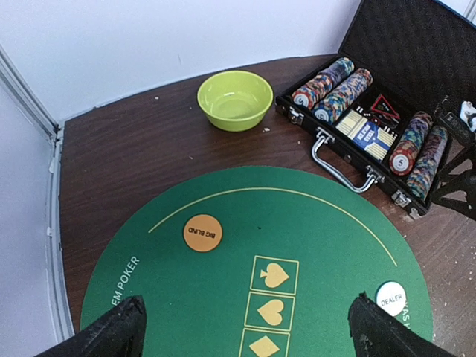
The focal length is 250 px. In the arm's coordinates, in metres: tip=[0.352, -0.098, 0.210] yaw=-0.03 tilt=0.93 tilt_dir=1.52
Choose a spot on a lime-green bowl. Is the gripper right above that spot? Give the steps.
Lime-green bowl: at (235, 98)
Where the gripper would land: (244, 311)
Error right in the image ≈ -0.017 m
Error up in the image ≈ 0.324 m
Image right, in the arm's axes = (cos(yaw), sin(yaw)) = (cos(-0.03), sin(-0.03)) = (1.000, -0.030)
Image up, in the arm's axes = (-sin(yaw), cos(yaw)) = (0.030, 1.000)
Move = error right × image right + error up × image up = -0.017 × (1.000, -0.030) + 0.324 × (0.030, 1.000) = (-0.007, 0.325) m
Target = tip + move = (0.352, -0.098) + (-0.007, 0.325) = (0.345, 0.227) m
Length of the move = √((-0.007)² + 0.325²) = 0.325 m
Lined up (within 0.02 m)? 0.325 ≥ 0.02, so no
